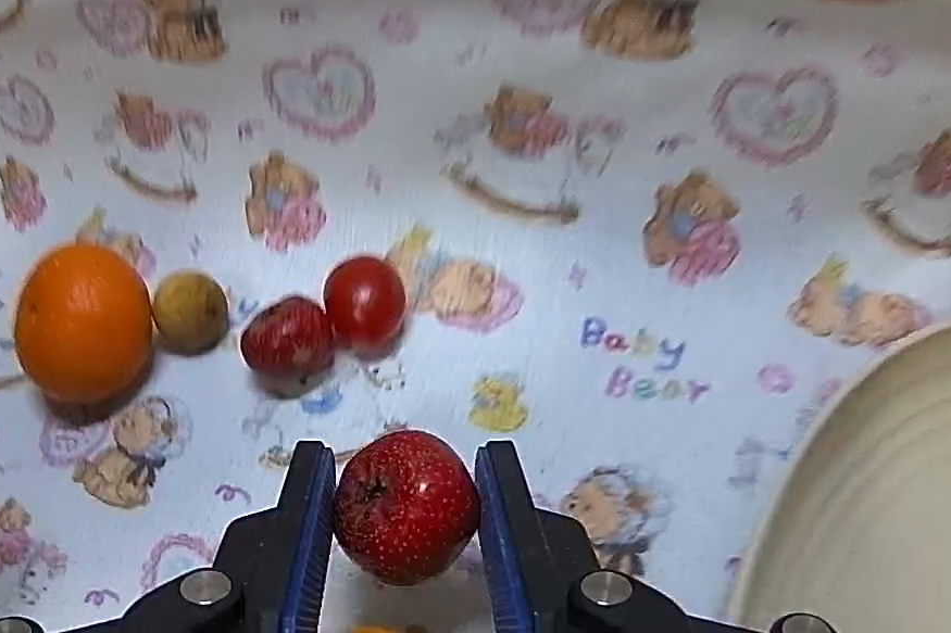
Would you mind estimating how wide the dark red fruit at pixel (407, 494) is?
About 26 millimeters across.
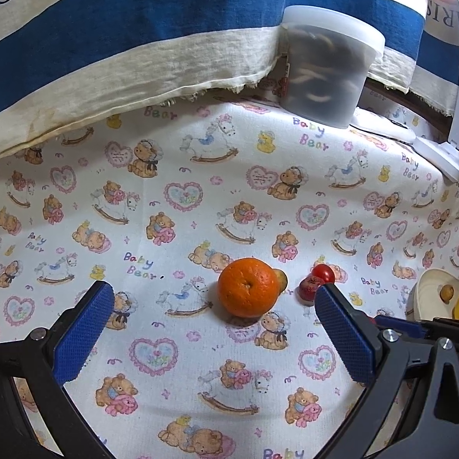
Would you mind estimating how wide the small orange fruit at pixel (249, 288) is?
About 50 millimeters across.
